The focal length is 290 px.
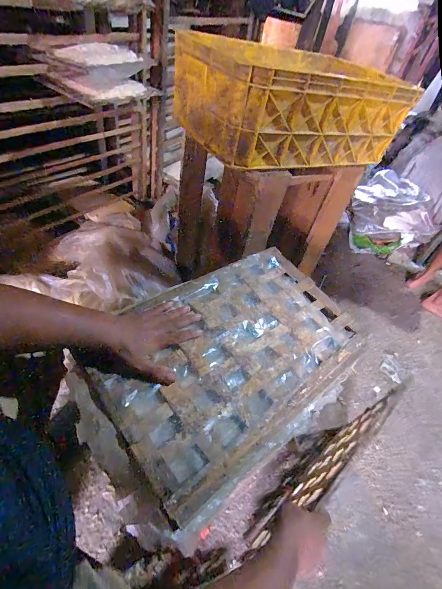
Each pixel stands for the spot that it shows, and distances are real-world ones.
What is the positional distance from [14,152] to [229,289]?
87.7cm

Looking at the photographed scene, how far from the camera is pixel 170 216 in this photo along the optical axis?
1.248 metres

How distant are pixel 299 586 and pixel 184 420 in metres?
0.615

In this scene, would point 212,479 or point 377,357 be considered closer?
point 212,479

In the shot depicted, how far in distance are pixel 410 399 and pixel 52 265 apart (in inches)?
59.34

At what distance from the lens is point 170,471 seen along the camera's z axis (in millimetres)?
399

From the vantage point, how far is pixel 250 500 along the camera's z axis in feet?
2.592

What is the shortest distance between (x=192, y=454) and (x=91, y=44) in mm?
1157

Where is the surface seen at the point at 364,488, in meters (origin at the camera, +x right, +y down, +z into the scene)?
(0.436, 0.589, 0.872)

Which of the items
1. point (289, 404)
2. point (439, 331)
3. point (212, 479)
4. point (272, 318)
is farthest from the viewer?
point (439, 331)

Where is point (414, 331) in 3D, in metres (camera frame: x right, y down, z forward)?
(0.896, 0.171, 1.326)

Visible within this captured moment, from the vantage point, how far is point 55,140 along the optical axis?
1019 millimetres

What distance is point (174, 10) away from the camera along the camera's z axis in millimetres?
1072

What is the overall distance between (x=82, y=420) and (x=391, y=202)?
189.8 cm

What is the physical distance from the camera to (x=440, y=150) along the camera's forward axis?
6.122 feet

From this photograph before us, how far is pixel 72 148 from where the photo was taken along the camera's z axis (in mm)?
1095

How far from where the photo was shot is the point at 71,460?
41.0cm

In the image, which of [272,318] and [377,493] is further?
[377,493]

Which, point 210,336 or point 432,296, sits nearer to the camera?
point 210,336

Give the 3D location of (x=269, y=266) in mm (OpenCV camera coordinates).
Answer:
(121, -69, 711)

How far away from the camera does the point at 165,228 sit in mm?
1231

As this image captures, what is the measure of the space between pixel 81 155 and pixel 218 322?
0.992 m

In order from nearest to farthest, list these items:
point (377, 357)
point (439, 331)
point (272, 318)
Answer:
point (272, 318) < point (377, 357) < point (439, 331)
